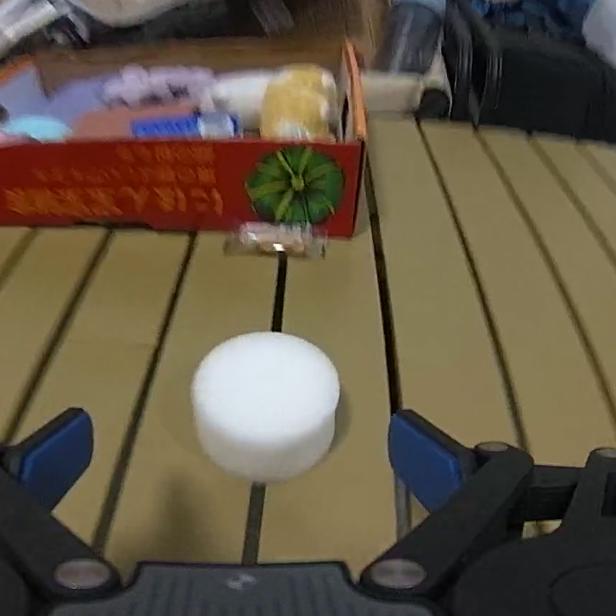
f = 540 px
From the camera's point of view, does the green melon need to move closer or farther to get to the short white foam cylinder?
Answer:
closer
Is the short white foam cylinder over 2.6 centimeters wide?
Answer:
yep
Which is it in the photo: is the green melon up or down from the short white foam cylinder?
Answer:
up
